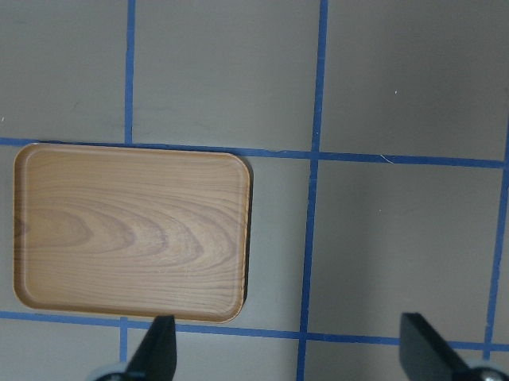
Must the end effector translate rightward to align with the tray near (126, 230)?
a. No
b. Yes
a
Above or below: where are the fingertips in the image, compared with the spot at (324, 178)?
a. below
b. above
a
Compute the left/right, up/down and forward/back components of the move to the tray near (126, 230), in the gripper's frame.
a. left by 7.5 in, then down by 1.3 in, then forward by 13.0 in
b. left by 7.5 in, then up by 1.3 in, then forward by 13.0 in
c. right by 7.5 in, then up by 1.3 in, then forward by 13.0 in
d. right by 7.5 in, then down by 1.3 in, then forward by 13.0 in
a
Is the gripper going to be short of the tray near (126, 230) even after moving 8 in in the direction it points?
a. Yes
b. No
a
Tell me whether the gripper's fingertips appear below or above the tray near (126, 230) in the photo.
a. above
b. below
b
